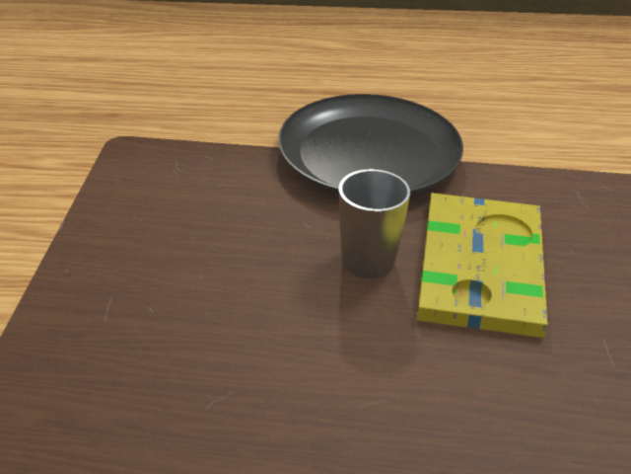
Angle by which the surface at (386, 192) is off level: 87°
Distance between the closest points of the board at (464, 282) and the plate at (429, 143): 0.5 centimetres
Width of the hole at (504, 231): 4.3 centimetres
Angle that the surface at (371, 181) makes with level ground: 88°
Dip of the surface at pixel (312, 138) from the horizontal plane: 1°
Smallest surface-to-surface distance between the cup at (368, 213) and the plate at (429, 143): 4.2 centimetres
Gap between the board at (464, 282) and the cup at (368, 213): 2.0 centimetres
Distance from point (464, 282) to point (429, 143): 19.3 centimetres
